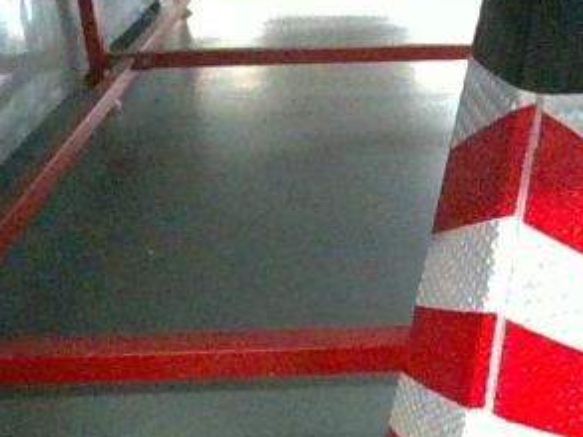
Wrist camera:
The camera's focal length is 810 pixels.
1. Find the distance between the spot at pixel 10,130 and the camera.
In this image, the depth of the spot at pixel 10,130 is roughly 1.740 metres.
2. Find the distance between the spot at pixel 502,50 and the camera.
In this image, the depth of the spot at pixel 502,50 is roughly 0.480 metres.
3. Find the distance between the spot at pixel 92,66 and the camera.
In this image, the depth of the spot at pixel 92,66 is roughly 2.268 metres.
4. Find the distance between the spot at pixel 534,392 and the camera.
In this image, the depth of the spot at pixel 534,392 is roughly 0.506 metres.
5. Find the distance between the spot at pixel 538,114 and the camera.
In this image, the depth of the spot at pixel 538,114 is roughly 0.456 metres.
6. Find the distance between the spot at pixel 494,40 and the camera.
In this image, the depth of the spot at pixel 494,40 is roughly 0.489 metres.
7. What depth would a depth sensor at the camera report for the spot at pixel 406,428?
By my estimate, the spot at pixel 406,428 is 0.637 metres from the camera.
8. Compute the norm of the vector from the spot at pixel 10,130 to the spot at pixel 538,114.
distance from the spot at pixel 10,130 to the spot at pixel 538,114 is roughly 1.472 metres
